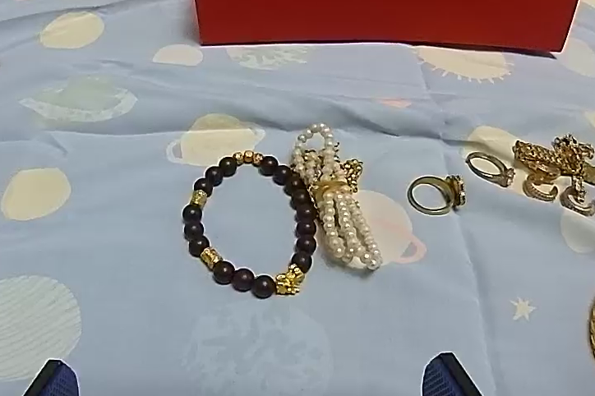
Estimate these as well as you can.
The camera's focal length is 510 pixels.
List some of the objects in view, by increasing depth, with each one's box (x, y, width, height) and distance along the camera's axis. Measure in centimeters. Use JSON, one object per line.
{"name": "dark beaded bracelet", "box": [182, 151, 135, 147], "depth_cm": 18.9}
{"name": "pearl bracelet", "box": [292, 123, 91, 147], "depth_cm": 20.6}
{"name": "gold ring", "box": [407, 175, 59, 40], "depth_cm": 21.2}
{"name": "gold earring", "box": [523, 170, 36, 33], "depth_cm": 21.9}

